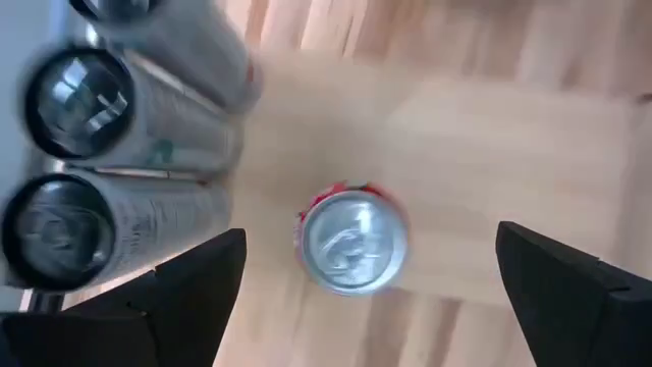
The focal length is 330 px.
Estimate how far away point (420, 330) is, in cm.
32.9
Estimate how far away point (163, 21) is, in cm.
15.5
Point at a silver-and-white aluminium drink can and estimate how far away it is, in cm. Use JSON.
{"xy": [112, 117], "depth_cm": 14.3}
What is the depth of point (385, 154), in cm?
29.1
